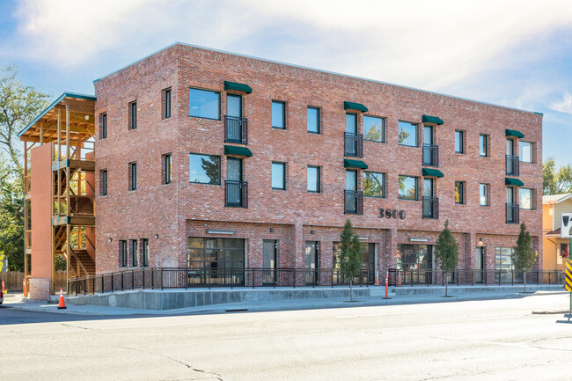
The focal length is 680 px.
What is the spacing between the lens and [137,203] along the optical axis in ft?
106

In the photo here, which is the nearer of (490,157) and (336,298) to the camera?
(336,298)

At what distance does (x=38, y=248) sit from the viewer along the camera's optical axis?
38.9m

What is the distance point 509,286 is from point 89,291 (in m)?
23.7

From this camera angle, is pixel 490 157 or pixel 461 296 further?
pixel 490 157

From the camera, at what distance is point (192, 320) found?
63.6 feet

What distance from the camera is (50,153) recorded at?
125 ft

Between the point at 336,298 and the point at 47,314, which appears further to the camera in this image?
the point at 336,298

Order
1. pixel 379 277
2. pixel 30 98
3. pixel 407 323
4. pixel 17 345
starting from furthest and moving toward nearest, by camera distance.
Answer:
pixel 30 98 → pixel 379 277 → pixel 407 323 → pixel 17 345

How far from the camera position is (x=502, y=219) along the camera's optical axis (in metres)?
42.9

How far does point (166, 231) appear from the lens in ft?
97.9

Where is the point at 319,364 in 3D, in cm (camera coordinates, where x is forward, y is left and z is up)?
(1115, -54, -285)

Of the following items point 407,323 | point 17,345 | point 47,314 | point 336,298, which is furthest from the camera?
point 336,298

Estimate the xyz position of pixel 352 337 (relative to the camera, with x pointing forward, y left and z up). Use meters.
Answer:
(14.85, -1.45, -3.21)

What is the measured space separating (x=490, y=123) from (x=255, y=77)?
17634 millimetres

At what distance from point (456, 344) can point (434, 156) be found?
26895 millimetres

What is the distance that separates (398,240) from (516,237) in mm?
10710

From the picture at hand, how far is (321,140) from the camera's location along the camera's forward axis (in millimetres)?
34312

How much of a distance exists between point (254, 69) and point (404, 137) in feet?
35.2

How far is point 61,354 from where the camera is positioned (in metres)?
12.1

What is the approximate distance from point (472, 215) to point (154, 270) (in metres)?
21.0

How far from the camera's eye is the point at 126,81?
33625 millimetres

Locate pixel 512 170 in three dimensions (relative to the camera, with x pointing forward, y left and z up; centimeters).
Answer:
(4391, -1462, 131)
